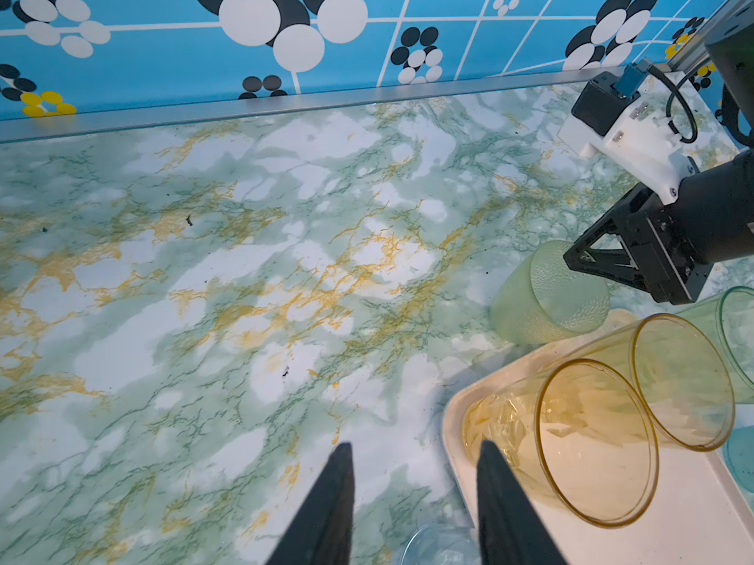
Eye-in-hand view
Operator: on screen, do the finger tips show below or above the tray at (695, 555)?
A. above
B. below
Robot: A
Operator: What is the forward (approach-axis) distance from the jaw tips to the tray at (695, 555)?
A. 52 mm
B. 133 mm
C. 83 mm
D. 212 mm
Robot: B
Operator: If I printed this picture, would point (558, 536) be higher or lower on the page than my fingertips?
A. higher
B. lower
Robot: B
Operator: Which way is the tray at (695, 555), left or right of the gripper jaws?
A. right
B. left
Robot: A
